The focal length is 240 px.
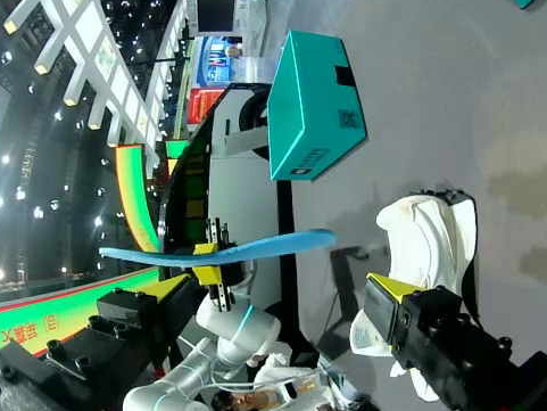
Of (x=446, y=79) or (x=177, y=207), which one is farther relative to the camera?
(x=177, y=207)

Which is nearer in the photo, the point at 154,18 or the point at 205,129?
the point at 205,129

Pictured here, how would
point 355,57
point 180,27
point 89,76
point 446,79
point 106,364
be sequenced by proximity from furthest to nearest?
point 180,27
point 89,76
point 355,57
point 446,79
point 106,364

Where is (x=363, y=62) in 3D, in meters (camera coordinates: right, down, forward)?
(0.195, -0.310, 0.431)

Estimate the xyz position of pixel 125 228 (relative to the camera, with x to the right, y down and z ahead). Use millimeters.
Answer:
(-4392, 726, 6197)

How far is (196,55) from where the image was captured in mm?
6392

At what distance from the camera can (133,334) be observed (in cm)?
6.2

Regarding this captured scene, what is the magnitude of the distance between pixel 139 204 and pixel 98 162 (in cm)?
168.5

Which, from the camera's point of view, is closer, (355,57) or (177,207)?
(355,57)

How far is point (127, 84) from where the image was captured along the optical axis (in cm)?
575.4

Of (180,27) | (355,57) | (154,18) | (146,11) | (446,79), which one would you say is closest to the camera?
(446,79)

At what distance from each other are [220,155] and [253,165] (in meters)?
0.404

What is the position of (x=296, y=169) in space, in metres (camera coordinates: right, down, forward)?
(0.063, -0.101, 0.664)

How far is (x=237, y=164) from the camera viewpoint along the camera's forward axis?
107.61 inches

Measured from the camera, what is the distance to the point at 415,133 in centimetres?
31.7

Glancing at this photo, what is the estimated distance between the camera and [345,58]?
1.603ft

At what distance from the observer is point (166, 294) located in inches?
3.34

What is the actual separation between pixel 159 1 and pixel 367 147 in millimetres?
9407

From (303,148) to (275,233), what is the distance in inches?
89.52

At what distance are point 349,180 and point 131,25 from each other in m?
8.536

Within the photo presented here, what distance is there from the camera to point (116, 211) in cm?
594.8

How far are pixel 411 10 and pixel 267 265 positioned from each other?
264.9 centimetres

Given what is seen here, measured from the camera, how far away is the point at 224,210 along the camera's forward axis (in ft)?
8.607
